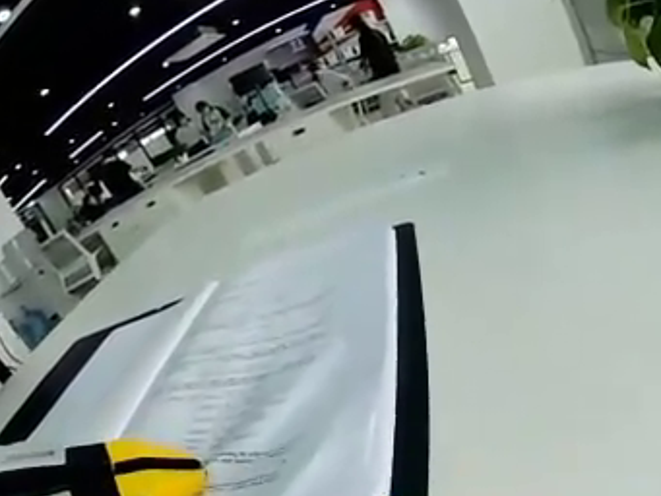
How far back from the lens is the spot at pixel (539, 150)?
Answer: 42.1 cm
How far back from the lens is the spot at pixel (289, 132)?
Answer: 241.2 cm
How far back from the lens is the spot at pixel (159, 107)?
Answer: 554.9 cm
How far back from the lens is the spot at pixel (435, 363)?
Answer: 20.1 cm
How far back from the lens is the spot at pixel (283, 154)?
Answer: 245.0 cm
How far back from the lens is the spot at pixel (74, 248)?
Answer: 282.8 cm
